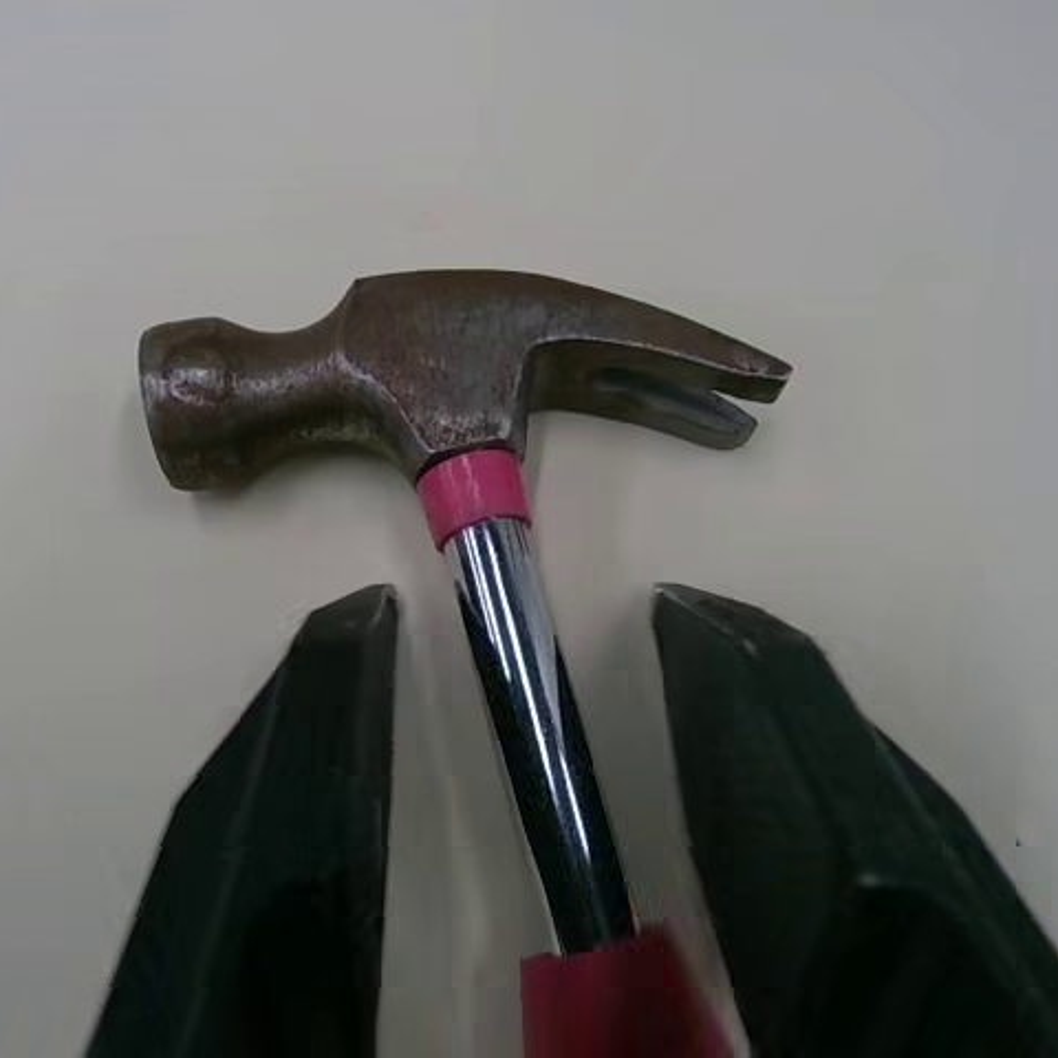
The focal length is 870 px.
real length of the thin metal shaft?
About 4.4 centimeters

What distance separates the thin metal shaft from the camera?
About 9.3 centimeters

